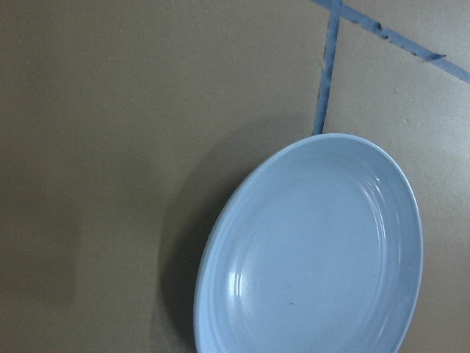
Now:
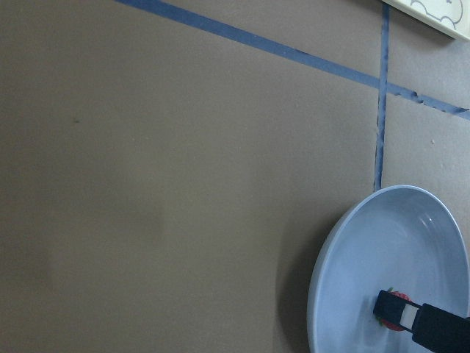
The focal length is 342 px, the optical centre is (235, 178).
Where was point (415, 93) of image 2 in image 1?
[379, 25]
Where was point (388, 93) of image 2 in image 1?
[343, 18]
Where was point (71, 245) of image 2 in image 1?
out of view
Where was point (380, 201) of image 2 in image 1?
[315, 155]
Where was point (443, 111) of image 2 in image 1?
[414, 54]
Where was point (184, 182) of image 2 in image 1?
[8, 96]
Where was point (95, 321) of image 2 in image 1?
out of view
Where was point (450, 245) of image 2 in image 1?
[402, 218]
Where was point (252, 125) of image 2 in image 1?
[132, 28]
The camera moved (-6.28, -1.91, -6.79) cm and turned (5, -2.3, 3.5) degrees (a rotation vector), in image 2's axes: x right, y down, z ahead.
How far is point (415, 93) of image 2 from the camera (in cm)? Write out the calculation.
Same point in image 1: (379, 25)
Lens distortion: small
Without the rotation = (379, 25) rotated by (-5, 2.3, -3.5) degrees = (381, 49)
Disparity in y = 49 − 93 = -44 px
Pixels from centre = 49 − 178 = -129 px
Depth = (focal length × move down − pixels from centre × move ahead) / disparity = (342 × (-1.91) − (-129) × (-6.79)) / (-44) = (-653.22 − 875.91) / (-44) = -1529.13 / (-44) = 34.8 cm
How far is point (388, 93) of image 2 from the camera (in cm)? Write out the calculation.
Same point in image 1: (343, 18)
Lens distortion: small
Without the rotation = (343, 18) rotated by (-5, 2.3, -3.5) degrees = (345, 45)
Disparity in y = 45 − 93 = -48 px
Pixels from centre = 45 − 178 = -133 px
Depth = (focal length × move down − pixels from centre × move ahead) / disparity = (342 × (-1.91) − (-133) × (-6.79)) / (-48) = (-653.22 − 903.07) / (-48) = -1556.29 / (-48) = 32.4 cm
